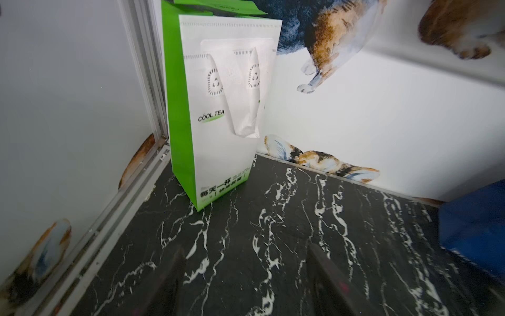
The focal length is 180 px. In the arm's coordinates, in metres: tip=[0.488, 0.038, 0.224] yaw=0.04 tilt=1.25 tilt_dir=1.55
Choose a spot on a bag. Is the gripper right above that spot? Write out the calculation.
Bag: pixel (220, 50)
Where the gripper would land: (219, 305)
Gap right in the picture ≈ -0.035 m
Gap up in the picture ≈ 0.156 m
Picture right, in the arm's axes = (cos(yaw), sin(yaw)) = (cos(0.04), sin(0.04)) = (0.999, 0.040)
Picture up, in the arm's axes = (-sin(yaw), cos(yaw)) = (-0.040, 0.999)
Move = gap right × picture right + gap up × picture up = -0.035 × (0.999, 0.040) + 0.156 × (-0.040, 0.999) = (-0.041, 0.154) m
Target = tip + move = (0.488, 0.038) + (-0.041, 0.154) = (0.447, 0.192) m
Length of the move = √((-0.041)² + 0.154²) = 0.159 m
Lined up (within 0.02 m)? 0.159 ≥ 0.02, so no
